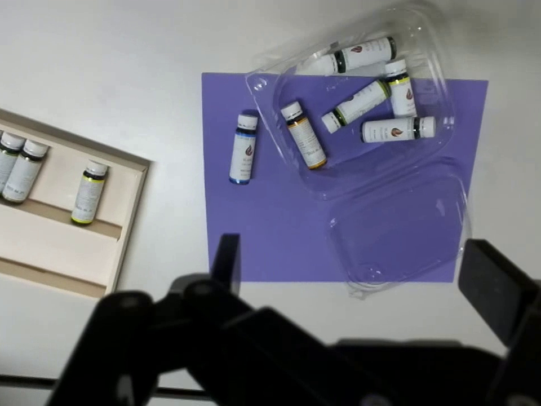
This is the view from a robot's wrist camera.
- At which pixel can you see a purple mat, and how far away, in inches?
- column 274, row 242, 21 inches
- How far is the point at column 452, row 282 from where the picture was taken? Roughly is fine. Tell me briefly.
- 22 inches from the camera.
- What's the camera depth reading for the yellow-banded bottle at column 88, row 194? Roughly is fine. Tell me briefly.
- Somewhere near 19 inches.
- Give the depth of the point at column 100, row 25 relative to the camera. Roughly is fine. Answer in a sentence.
- I'd say 17 inches.
- How far apart are the point at column 48, row 270 and the blue-banded bottle at column 242, row 149 in real space, point to point? Roughly is fine. Answer in a sentence.
- I'd say 12 inches.
- I'd like the distance from the camera to the light wood tray. Roughly is fine. Tell me briefly.
- Looks like 20 inches.
